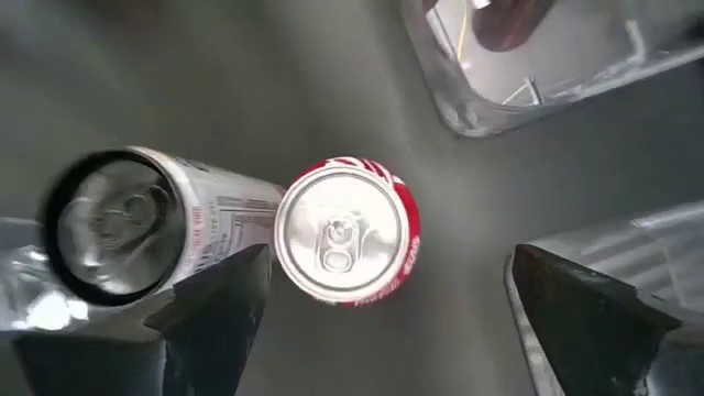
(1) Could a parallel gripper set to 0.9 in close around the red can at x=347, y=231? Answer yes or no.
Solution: No.
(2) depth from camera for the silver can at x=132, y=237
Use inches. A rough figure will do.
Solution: 5 in.
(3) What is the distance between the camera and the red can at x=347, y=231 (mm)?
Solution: 136 mm.
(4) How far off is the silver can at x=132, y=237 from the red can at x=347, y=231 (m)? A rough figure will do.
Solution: 0.08 m.
